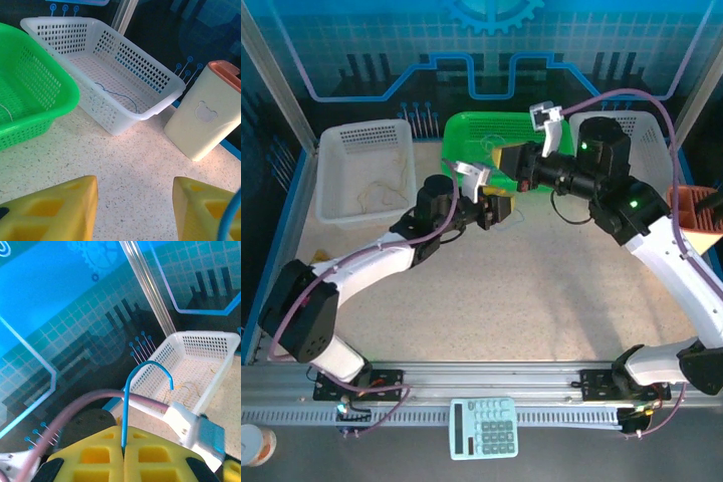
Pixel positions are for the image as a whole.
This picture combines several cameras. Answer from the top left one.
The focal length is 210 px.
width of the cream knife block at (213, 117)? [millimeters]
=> 121 millimeters
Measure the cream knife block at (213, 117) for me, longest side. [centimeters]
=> 20 centimeters
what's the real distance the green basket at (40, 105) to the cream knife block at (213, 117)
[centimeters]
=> 35 centimeters
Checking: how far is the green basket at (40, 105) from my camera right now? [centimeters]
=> 41 centimeters
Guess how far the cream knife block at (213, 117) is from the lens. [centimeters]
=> 44 centimeters
